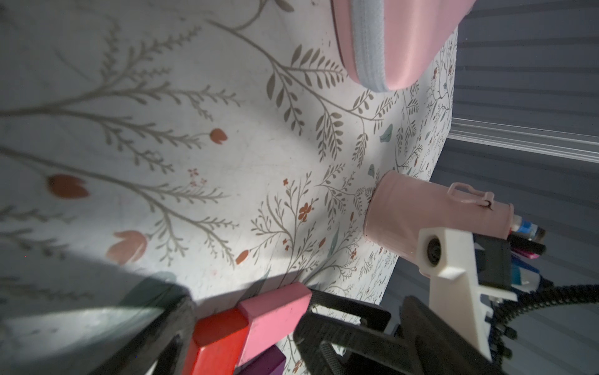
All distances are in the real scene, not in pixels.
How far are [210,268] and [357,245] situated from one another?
0.188 m

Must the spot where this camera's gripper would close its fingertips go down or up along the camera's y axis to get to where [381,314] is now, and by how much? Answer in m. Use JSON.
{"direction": "down", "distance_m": 0.040}

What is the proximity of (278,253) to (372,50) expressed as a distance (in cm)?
11.6

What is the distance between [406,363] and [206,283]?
0.096 metres

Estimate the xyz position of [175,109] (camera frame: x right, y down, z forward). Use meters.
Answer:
(-0.040, -0.023, 0.067)

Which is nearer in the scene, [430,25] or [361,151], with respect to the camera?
[430,25]

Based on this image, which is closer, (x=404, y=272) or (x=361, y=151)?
(x=361, y=151)

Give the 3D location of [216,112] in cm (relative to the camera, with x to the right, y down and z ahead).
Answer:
(-3.0, -2.6, 7.7)

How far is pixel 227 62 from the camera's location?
7.5 centimetres

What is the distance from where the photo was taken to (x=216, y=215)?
0.091 m

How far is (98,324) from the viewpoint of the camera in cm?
6.9

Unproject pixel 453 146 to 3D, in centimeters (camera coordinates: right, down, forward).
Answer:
(41.3, -10.3, 56.2)

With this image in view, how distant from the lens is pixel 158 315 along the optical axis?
0.085m

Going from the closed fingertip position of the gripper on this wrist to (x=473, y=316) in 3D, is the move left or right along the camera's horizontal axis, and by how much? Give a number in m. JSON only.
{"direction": "right", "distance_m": 0.090}

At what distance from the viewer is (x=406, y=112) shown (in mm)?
239

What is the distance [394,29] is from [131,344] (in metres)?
0.146

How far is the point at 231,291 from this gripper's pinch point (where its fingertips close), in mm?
40

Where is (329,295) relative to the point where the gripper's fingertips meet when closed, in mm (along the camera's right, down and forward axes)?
(23, 28, 67)

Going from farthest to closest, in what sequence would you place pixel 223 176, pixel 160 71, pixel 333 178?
pixel 333 178 > pixel 223 176 > pixel 160 71

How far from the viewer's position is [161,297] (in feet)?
0.273

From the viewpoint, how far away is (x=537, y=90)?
15.00 inches

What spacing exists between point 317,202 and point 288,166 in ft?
0.145

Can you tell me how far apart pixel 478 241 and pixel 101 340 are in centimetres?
18.0

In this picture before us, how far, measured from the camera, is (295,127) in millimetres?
111

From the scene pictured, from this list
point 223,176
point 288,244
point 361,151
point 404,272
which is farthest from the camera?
point 404,272

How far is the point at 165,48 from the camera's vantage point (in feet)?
0.199

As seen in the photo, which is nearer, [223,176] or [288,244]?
[223,176]
